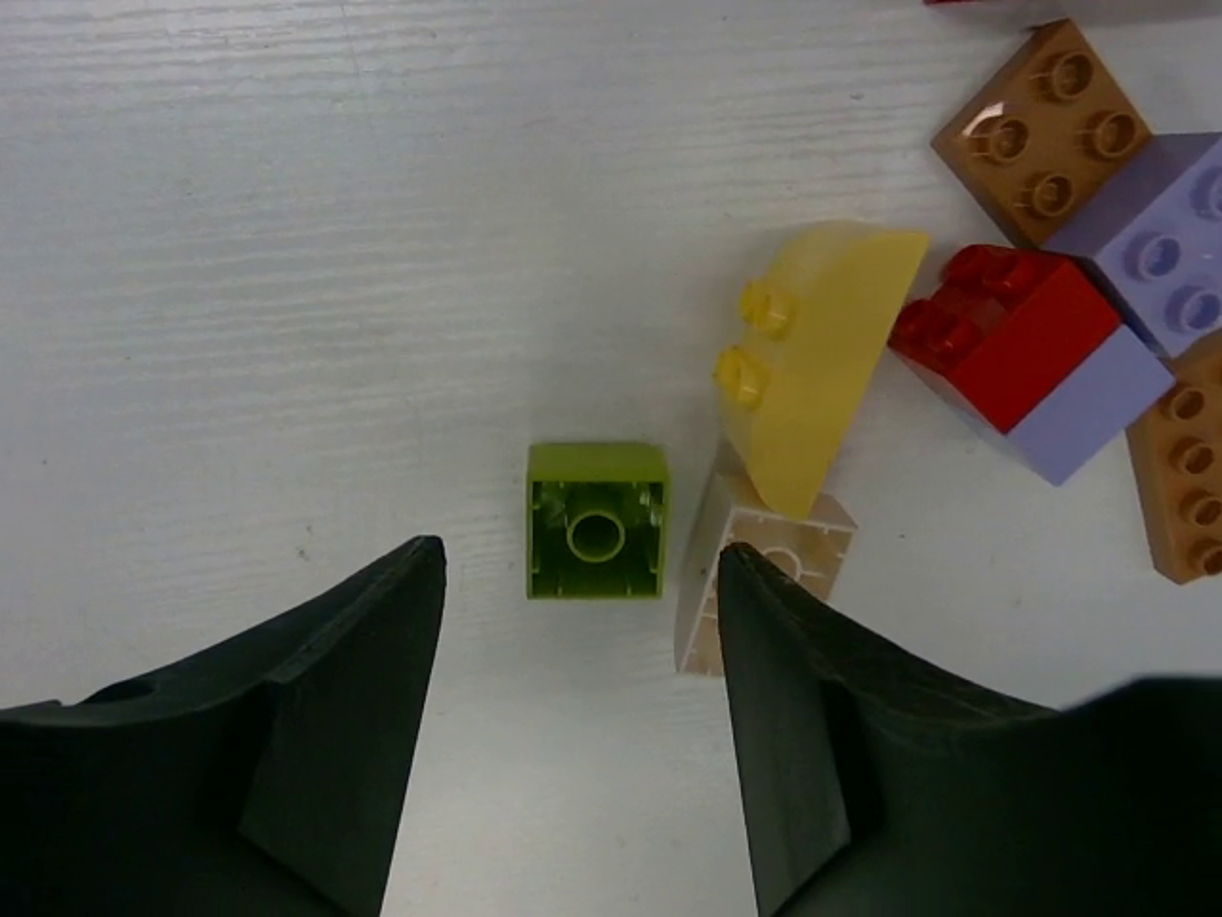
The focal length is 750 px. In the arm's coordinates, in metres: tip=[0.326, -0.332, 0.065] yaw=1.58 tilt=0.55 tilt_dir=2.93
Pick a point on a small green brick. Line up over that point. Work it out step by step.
Small green brick: pixel (600, 520)
Spot straight below the gripper: (568, 520)
Offset right in the image ≈ 0.008 m
Offset up in the image ≈ -0.003 m
Image right, in the arm's axes = (cos(yaw), sin(yaw)) = (cos(1.58), sin(1.58)) = (-0.009, 1.000)
Image up, in the arm's axes = (-sin(yaw), cos(yaw)) = (-1.000, -0.009)
Move = offset right · image right + offset up · image up = 0.008 · (-0.009, 1.000) + (-0.003) · (-1.000, -0.009) = (0.003, 0.008) m
Target = tip + move = (0.326, -0.332) + (0.003, 0.008) = (0.329, -0.324) m
Distance to move = √(0.003² + 0.008²) = 0.009 m
Lined up already (within 0.02 m)? 0.009 < 0.02, so yes
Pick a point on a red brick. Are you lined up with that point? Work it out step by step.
Red brick: pixel (993, 331)
Spot straight below the gripper: (568, 520)
Offset right in the image ≈ 0.085 m
Offset up in the image ≈ 0.042 m
Image right, in the arm's axes = (cos(yaw), sin(yaw)) = (cos(1.58), sin(1.58)) = (-0.009, 1.000)
Image up, in the arm's axes = (-sin(yaw), cos(yaw)) = (-1.000, -0.009)
Move = offset right · image right + offset up · image up = 0.085 · (-0.009, 1.000) + 0.042 · (-1.000, -0.009) = (-0.043, 0.085) m
Target = tip + move = (0.326, -0.332) + (-0.043, 0.085) = (0.283, -0.247) m
Distance to move = √((-0.043)² + 0.085²) = 0.095 m
Lined up (within 0.02 m)? 0.095 ≥ 0.02, so no
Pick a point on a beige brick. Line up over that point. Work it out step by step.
Beige brick: pixel (783, 541)
Spot straight below the gripper: (568, 520)
Offset right in the image ≈ 0.050 m
Offset up in the image ≈ -0.007 m
Image right, in the arm's axes = (cos(yaw), sin(yaw)) = (cos(1.58), sin(1.58)) = (-0.009, 1.000)
Image up, in the arm's axes = (-sin(yaw), cos(yaw)) = (-1.000, -0.009)
Move = offset right · image right + offset up · image up = 0.050 · (-0.009, 1.000) + (-0.007) · (-1.000, -0.009) = (0.007, 0.050) m
Target = tip + move = (0.326, -0.332) + (0.007, 0.050) = (0.333, -0.282) m
Distance to move = √(0.007² + 0.050²) = 0.050 m
Lined up already (within 0.02 m)? 0.050 ≥ 0.02, so no
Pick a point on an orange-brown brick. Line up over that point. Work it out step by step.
Orange-brown brick: pixel (1041, 134)
Spot straight below the gripper: (568, 520)
Offset right in the image ≈ 0.100 m
Offset up in the image ≈ 0.080 m
Image right, in the arm's axes = (cos(yaw), sin(yaw)) = (cos(1.58), sin(1.58)) = (-0.009, 1.000)
Image up, in the arm's axes = (-sin(yaw), cos(yaw)) = (-1.000, -0.009)
Move = offset right · image right + offset up · image up = 0.100 · (-0.009, 1.000) + 0.080 · (-1.000, -0.009) = (-0.081, 0.099) m
Target = tip + move = (0.326, -0.332) + (-0.081, 0.099) = (0.245, -0.233) m
Distance to move = √((-0.081)² + 0.099²) = 0.128 m
Lined up already (within 0.02 m)? 0.128 ≥ 0.02, so no
